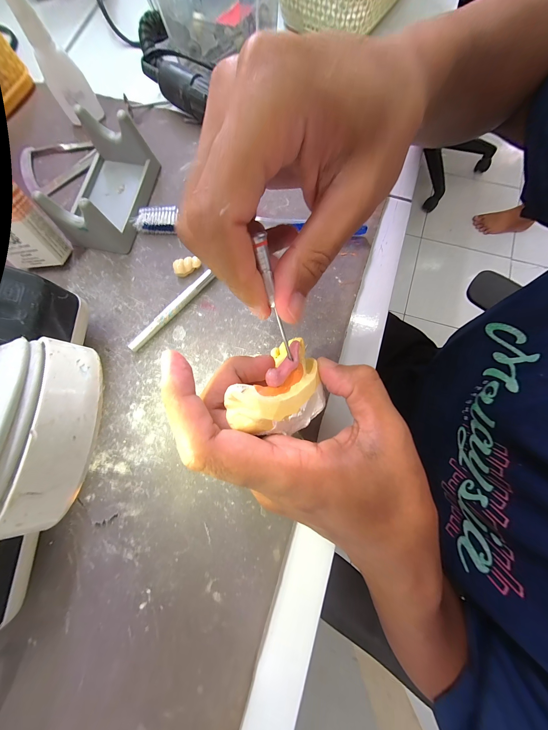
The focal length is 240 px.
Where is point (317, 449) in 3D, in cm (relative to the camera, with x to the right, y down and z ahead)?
(1.8, 3.5, 9.8)

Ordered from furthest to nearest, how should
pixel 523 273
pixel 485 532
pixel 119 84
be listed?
pixel 523 273, pixel 119 84, pixel 485 532

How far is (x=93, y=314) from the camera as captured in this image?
191mm

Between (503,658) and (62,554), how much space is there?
31.3cm

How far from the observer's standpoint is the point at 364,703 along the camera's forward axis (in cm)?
49.9

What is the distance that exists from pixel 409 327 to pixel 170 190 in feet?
1.602

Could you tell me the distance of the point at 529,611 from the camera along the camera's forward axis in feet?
0.518

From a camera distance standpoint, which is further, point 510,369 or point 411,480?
point 510,369

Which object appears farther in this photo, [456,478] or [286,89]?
[456,478]

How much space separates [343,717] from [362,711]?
0.178 feet

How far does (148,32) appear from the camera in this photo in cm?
23.7

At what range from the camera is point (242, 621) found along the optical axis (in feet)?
0.470

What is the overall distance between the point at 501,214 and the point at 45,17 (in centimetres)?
149.7

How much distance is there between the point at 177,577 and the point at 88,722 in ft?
0.277

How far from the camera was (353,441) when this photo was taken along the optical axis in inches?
4.48

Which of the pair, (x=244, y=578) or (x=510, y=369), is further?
(x=510, y=369)

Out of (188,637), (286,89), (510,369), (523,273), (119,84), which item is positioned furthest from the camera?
(523,273)

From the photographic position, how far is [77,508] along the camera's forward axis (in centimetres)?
15.7

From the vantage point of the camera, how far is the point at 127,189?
0.210 m

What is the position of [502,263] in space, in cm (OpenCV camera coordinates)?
(99.7, -44.4, 103.3)

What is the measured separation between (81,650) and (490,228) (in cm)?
160.7

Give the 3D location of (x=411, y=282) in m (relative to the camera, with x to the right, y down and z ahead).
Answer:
(0.603, -0.360, 1.040)

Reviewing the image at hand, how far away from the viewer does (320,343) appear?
0.183m
